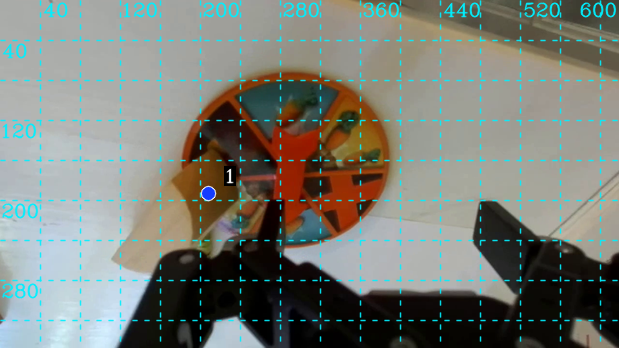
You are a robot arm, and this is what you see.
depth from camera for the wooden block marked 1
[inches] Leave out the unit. 6.0
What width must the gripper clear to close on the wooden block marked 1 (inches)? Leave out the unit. 1.0
